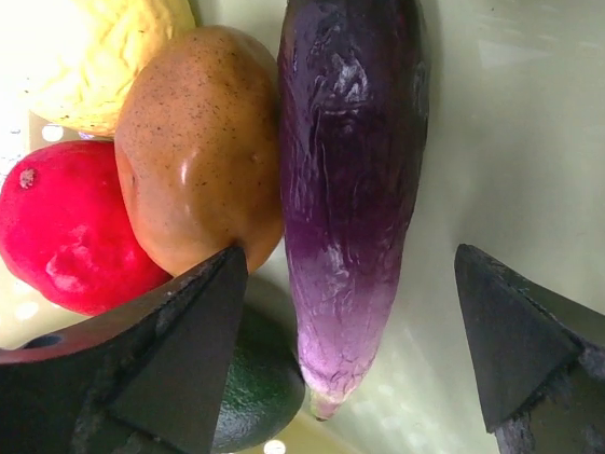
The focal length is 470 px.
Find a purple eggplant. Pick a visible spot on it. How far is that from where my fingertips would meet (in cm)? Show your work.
Where the fingertips would meet: pixel (350, 258), depth ≈ 14.9 cm
Purple eggplant: pixel (348, 152), depth ≈ 11.3 cm
Forward = object depth - fingertip depth = 11.3 - 14.9 = -3.6 cm
Right of the fingertips ≈ 0.0 cm
Down from the fingertips ≈ -3.0 cm
Total distance = √(forward² + right² + down²) = √((-3.6)² + 0.0² + (-3.0)²) = 4.7 cm
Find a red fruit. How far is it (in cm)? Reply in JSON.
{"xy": [64, 228], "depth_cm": 16.7}
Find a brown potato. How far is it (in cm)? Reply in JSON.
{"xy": [198, 147], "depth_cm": 12.9}
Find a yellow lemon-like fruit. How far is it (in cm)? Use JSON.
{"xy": [70, 24], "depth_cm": 14.4}
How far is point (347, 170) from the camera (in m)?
0.115
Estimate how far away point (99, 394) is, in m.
0.066
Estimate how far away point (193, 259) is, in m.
0.142
